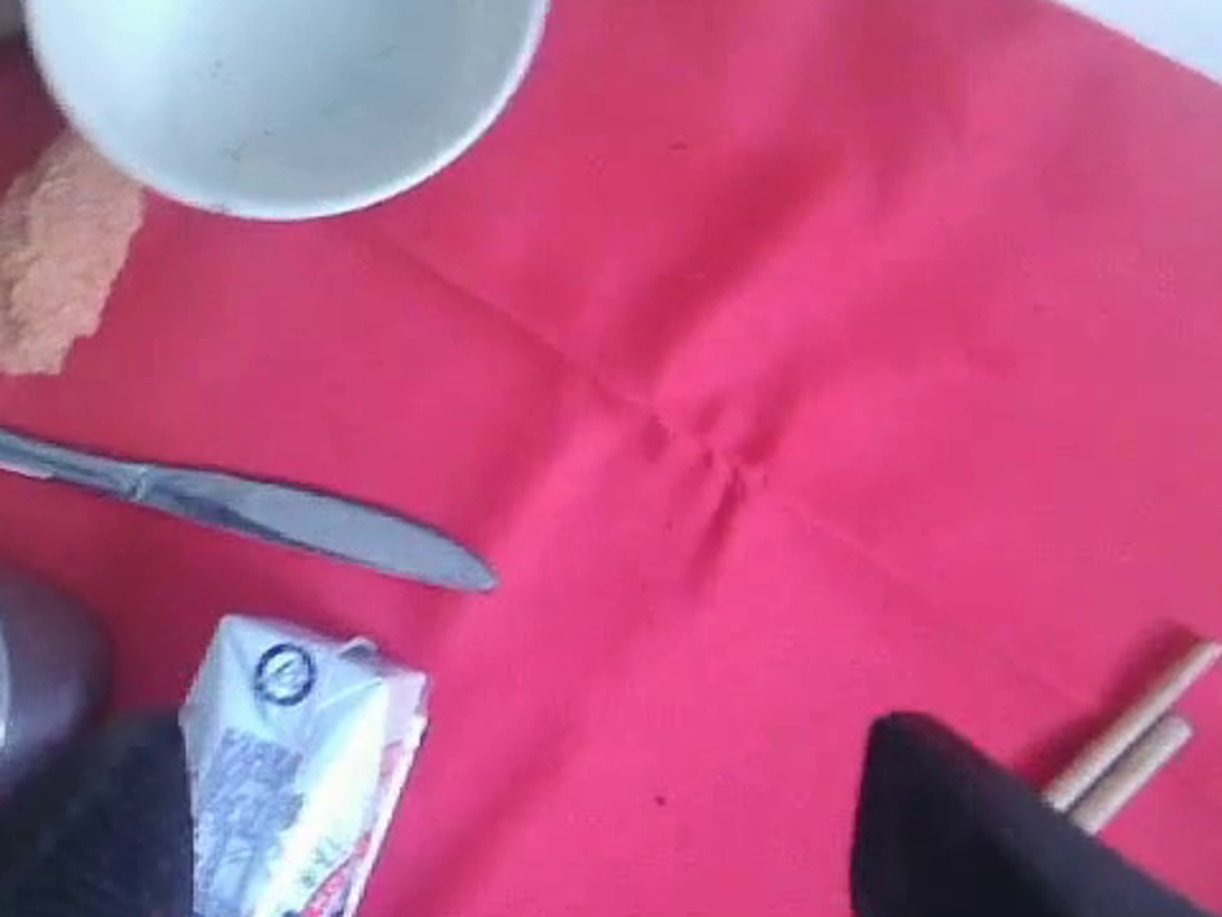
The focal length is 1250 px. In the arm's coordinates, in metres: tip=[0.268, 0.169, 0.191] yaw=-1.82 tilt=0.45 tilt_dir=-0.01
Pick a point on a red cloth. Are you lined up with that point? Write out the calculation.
Red cloth: at (856, 347)
Where the gripper would land: (598, 643)
Offset right in the picture ≈ 0.067 m
Offset up in the picture ≈ 0.079 m
Picture right, in the arm's axes = (cos(yaw), sin(yaw)) = (cos(-1.82), sin(-1.82)) = (-0.247, -0.969)
Picture up, in the arm's axes = (-sin(yaw), cos(yaw)) = (0.969, -0.247)
Move = offset right × picture right + offset up × picture up = 0.067 × (-0.247, -0.969) + 0.079 × (0.969, -0.247) = (0.060, -0.084) m
New position = tip + move = (0.268, 0.169) + (0.060, -0.084) = (0.328, 0.085) m
Length of the move = √(0.060² + (-0.084)²) = 0.103 m
Lined up (within 0.02 m)? 0.103 ≥ 0.02, so no
